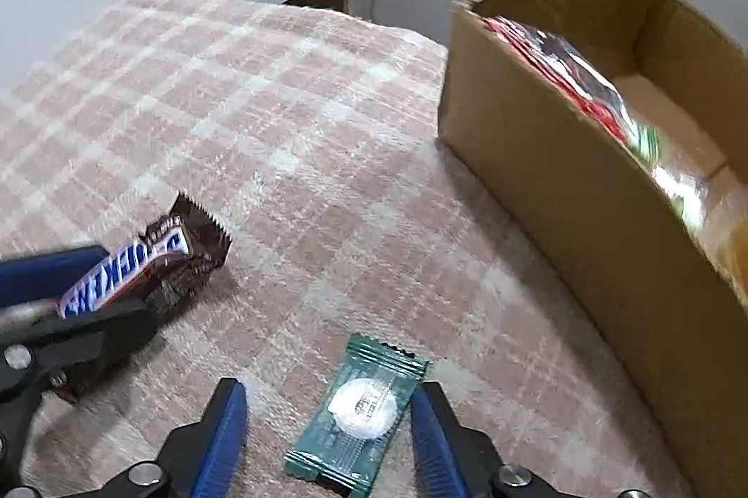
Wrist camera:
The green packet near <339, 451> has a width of 2.2 cm.
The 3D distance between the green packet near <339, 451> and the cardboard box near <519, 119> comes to 11.1 cm.
